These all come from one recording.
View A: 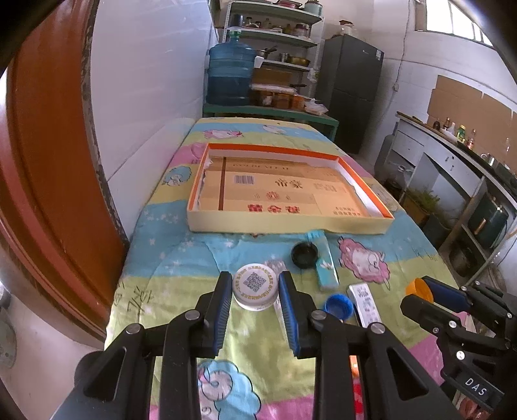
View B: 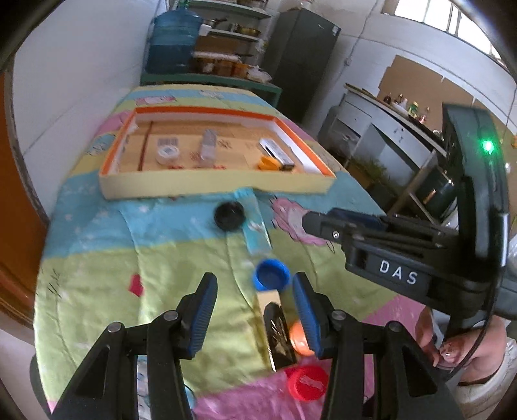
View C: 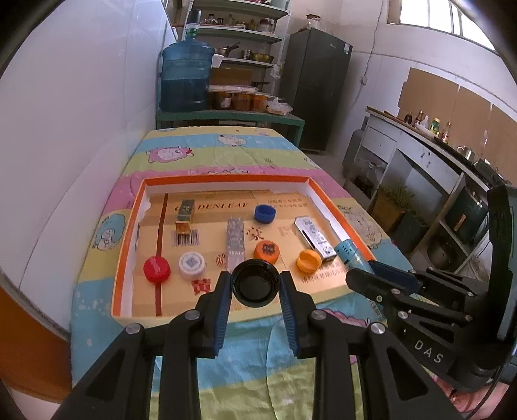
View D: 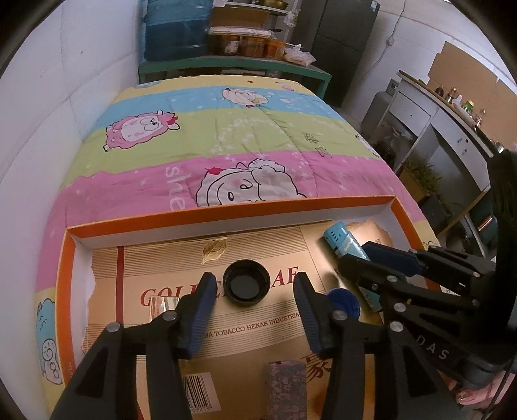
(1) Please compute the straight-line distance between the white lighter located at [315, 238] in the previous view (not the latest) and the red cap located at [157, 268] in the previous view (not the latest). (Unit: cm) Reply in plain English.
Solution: My estimate is 20.0 cm.
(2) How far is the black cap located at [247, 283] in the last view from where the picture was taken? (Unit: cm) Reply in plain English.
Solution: About 12.6 cm.
